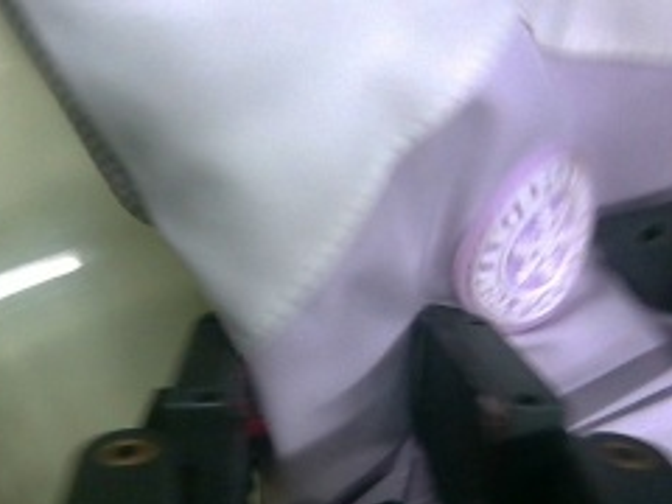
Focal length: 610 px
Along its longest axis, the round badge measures 2.7 centimetres.
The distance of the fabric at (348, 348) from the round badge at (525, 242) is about 2.8 centimetres.
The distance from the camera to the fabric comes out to 8.5 centimetres.
